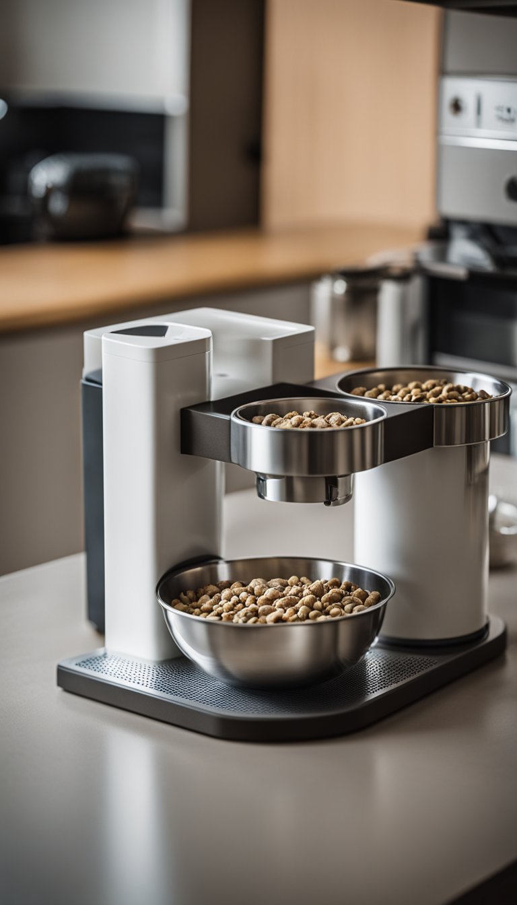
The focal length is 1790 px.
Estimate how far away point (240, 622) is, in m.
1.372
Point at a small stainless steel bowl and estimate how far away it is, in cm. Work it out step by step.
Position in the image: (280, 639)
Edges: (167, 625), (380, 626)
Size in pixels = √((380 - 167)² + (626 - 625)²) = 213 px
Real size ≈ 16.3 cm
Depth = focal length × real size / size in pixels = 1790 × 16.3 / 213 = 137.0 cm
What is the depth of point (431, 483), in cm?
147.8
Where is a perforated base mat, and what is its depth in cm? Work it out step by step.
Position in the image: (275, 708)
Edges: (62, 686), (503, 646)
Size in pixels = √((503 - 62)² + (686 - 646)²) = 443 px
Real size ≈ 35.3 cm
Depth = focal length × real size / size in pixels = 1790 × 35.3 / 443 = 142.6 cm
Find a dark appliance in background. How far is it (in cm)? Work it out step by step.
Position in the image: (83, 194)
Edges: (31, 204), (136, 184)
Size in pixels = √((136 - 31)² + (204 - 184)²) = 107 px
Real size ≈ 20.9 cm
Depth = focal length × real size / size in pixels = 1790 × 20.9 / 107 = 349.6 cm
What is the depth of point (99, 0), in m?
3.593
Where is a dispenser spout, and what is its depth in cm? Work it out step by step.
Position in the image: (305, 489)
Edges: (256, 487), (352, 491)
Size in pixels = √((352 - 256)² + (491 - 487)²) = 96 px
Real size ≈ 7.4 cm
Depth = focal length × real size / size in pixels = 1790 × 7.4 / 96 = 138.0 cm
